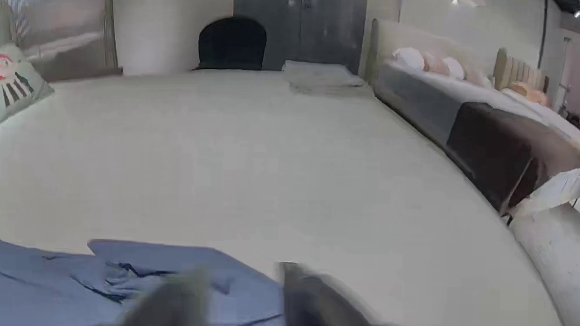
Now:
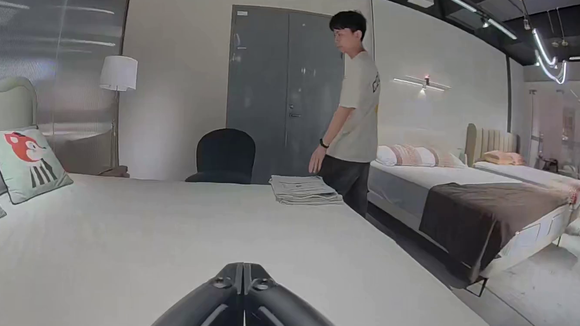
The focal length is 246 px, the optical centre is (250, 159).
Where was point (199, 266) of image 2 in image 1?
[175, 175]
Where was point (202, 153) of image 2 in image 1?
[205, 42]
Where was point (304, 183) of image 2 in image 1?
[324, 72]
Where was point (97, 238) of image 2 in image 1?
[57, 149]
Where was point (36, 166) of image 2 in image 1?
[9, 82]
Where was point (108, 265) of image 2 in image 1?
[58, 183]
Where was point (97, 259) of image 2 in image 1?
[49, 177]
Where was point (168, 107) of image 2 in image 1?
[167, 2]
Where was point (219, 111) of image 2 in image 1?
[226, 2]
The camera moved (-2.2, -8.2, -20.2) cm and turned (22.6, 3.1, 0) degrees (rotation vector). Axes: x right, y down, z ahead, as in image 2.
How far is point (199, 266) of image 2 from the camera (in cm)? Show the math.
Same point in image 1: (175, 175)
Lens distortion: too large to triangulate
Estimated depth ≈ 55.4 cm
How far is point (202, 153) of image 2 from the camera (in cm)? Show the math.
Same point in image 1: (205, 42)
Lens distortion: too large to triangulate
Estimated depth ≈ 199.1 cm
